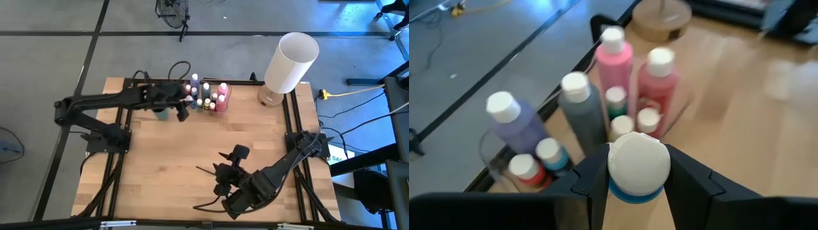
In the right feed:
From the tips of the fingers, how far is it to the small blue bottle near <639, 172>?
2.4cm
